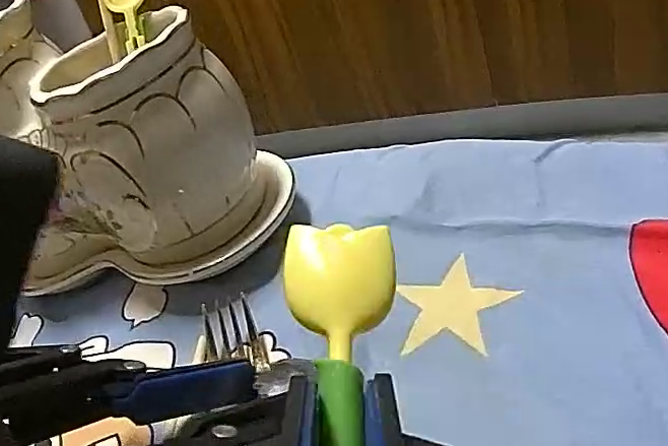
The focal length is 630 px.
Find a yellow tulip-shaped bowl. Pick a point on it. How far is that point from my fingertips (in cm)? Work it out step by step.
Where the fingertips would meet: pixel (339, 418), depth ~ 12.9 cm
Yellow tulip-shaped bowl: pixel (339, 270), depth ~ 13.2 cm
Forward = object depth - fingertip depth = 13.2 - 12.9 = 0.3 cm
Right of the fingertips ~ 0.0 cm
Down from the fingertips ~ -3.1 cm
Total distance = sqrt(forward**2 + right**2 + down**2) = sqrt(0.3**2 + 0.0**2 + (-3.1)**2) = 3.1 cm
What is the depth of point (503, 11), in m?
0.994
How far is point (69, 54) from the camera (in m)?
0.275
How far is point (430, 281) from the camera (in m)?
0.252
